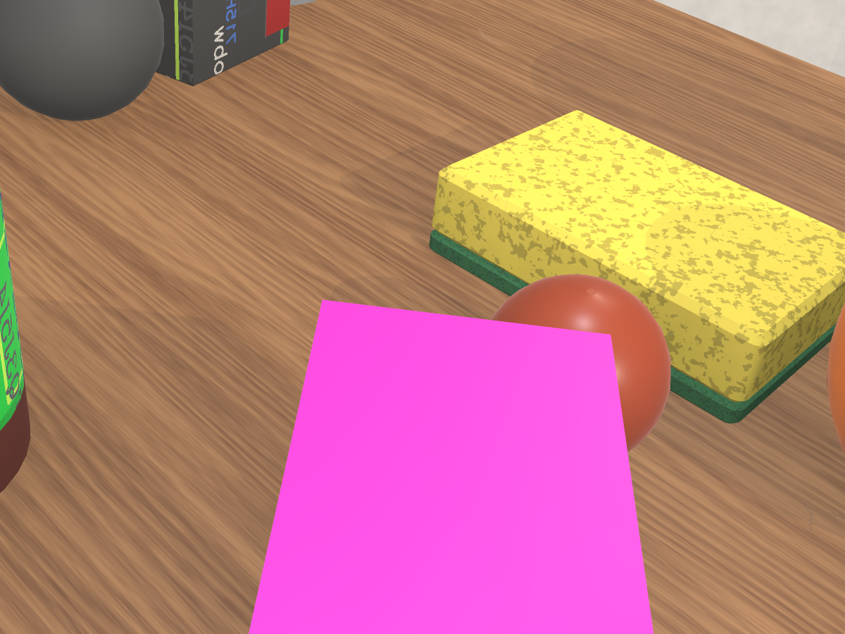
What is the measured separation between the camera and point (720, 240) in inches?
11.37

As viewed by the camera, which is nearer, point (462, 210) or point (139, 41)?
point (462, 210)

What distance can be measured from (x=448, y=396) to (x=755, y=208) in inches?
6.72

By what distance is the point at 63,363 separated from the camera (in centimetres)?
26.2

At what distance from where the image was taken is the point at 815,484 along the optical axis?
0.26 metres

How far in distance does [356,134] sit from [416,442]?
232 millimetres

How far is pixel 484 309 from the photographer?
299 millimetres

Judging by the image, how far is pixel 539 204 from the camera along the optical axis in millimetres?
294

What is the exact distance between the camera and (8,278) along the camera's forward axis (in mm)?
214

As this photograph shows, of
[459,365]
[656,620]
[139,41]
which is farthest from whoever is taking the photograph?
[139,41]

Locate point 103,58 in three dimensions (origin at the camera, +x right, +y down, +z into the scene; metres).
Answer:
(-0.094, -0.076, 0.328)

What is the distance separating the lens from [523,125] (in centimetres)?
39.2

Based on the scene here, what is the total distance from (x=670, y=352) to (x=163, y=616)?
13.6 centimetres

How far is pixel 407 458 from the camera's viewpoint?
0.502 feet

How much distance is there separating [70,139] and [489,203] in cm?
14.1

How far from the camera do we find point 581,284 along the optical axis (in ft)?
0.77

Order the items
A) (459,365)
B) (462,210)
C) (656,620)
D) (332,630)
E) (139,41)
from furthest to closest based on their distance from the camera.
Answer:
(139,41) > (462,210) > (656,620) > (459,365) > (332,630)

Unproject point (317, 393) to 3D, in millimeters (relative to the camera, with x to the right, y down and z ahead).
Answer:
(-15, 11, 162)

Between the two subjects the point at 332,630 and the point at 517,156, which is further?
the point at 517,156

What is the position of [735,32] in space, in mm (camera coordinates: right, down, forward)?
(787, -717, 2791)

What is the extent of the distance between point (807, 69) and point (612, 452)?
0.36 metres

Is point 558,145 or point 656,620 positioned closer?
point 656,620

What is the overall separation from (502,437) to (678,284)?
0.12 meters
